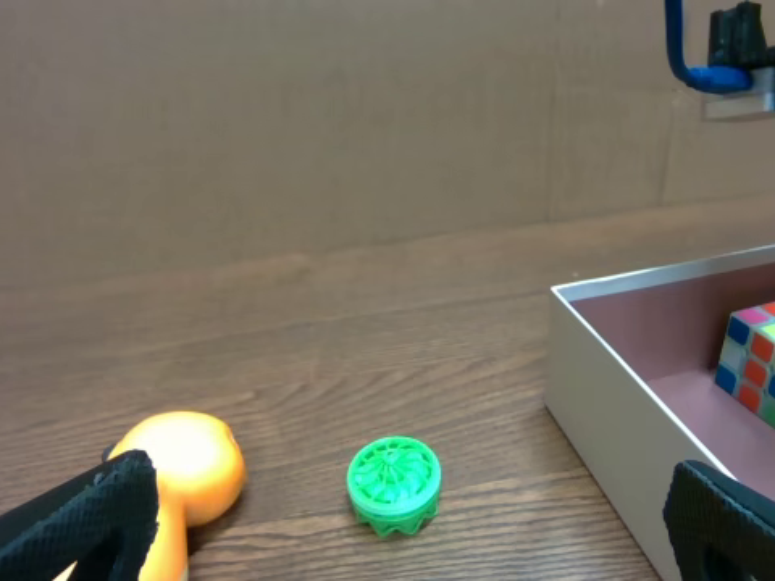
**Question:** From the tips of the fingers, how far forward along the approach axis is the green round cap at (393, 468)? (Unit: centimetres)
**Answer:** 14.2 centimetres forward.

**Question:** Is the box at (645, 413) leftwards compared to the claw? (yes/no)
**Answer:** No

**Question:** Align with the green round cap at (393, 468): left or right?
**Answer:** Left.

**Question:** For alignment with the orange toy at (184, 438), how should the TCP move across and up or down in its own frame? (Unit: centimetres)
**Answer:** Move 12.0 centimetres left and 11.6 centimetres down.

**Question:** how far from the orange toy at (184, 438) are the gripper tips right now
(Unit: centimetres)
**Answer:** Looks like 21.7 centimetres.

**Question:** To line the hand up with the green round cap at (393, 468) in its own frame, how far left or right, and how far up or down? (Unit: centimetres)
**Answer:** It's 1.2 centimetres left and 13.9 centimetres down.

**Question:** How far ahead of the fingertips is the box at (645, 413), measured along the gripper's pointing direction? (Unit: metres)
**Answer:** Roughly 0.115 metres ahead of the tips.

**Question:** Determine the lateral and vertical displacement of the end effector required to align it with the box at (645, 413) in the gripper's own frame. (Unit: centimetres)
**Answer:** Shift 10.3 centimetres right and 8.0 centimetres down.

